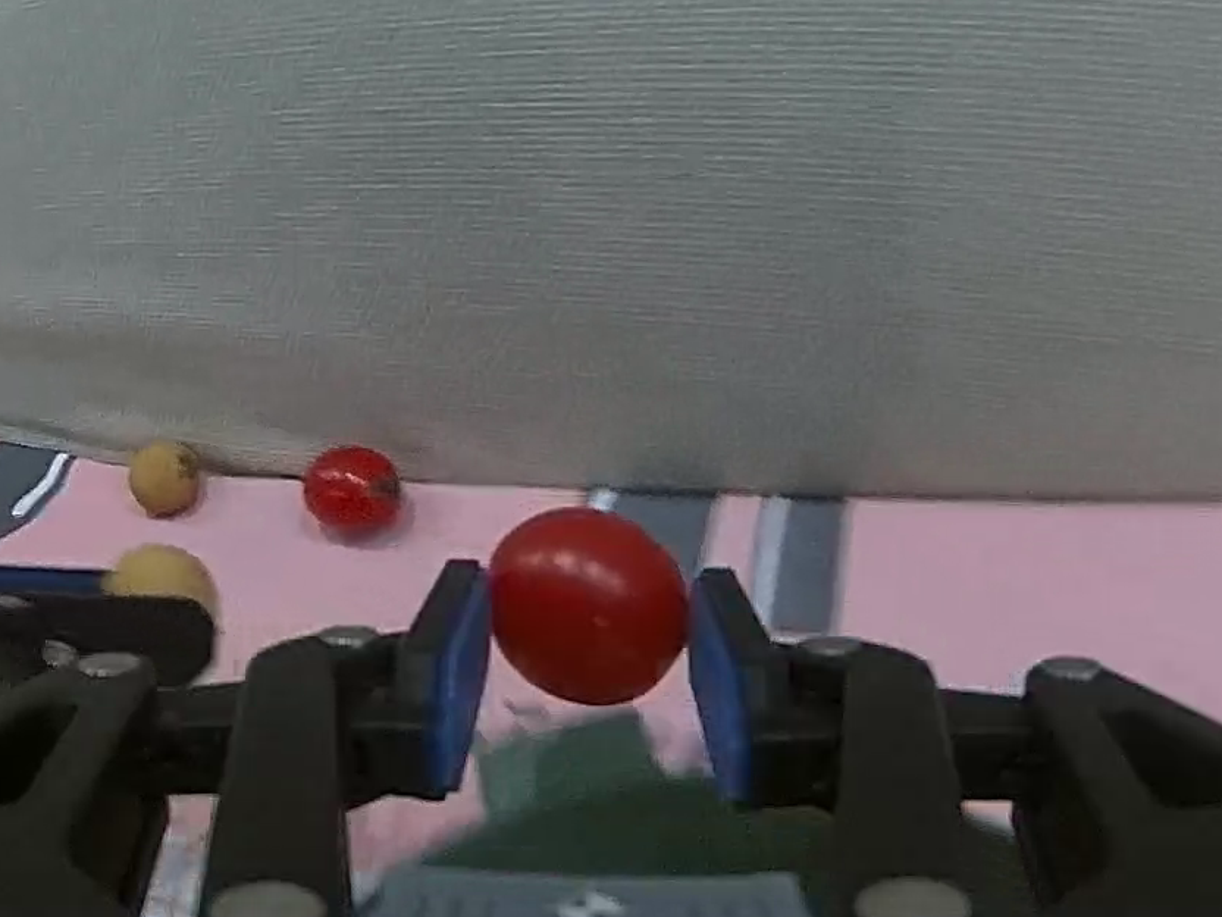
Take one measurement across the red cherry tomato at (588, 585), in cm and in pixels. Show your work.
Actual size: about 2.5 cm
Opposite edges: (588, 509), (588, 704)
Size in the image = 704 - 509 = 195 px
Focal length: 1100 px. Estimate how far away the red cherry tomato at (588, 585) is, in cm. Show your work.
Depth = focal length * actual size / size in the image = 1100 * 2.5 / 195 = 14.1 cm
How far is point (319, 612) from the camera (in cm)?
32.7
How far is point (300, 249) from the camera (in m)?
0.32
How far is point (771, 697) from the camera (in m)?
0.10
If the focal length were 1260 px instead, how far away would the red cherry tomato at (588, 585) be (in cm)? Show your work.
Depth = focal length * actual size / size in the image = 1260 * 2.5 / 195 = 16.2 cm
